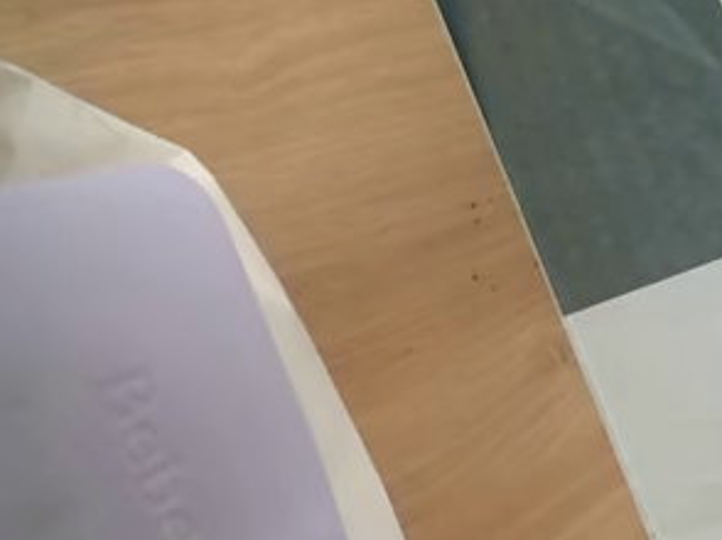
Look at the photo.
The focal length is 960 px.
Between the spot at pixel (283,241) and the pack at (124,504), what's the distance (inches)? 5.5
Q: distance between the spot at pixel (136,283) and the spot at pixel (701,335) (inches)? 8.3
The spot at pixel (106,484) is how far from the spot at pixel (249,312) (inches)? 1.7
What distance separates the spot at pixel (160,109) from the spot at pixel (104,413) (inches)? 5.4
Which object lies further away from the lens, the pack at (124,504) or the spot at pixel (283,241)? spot at pixel (283,241)
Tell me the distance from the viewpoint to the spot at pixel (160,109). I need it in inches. 10.3
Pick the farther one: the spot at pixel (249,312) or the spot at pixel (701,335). spot at pixel (701,335)
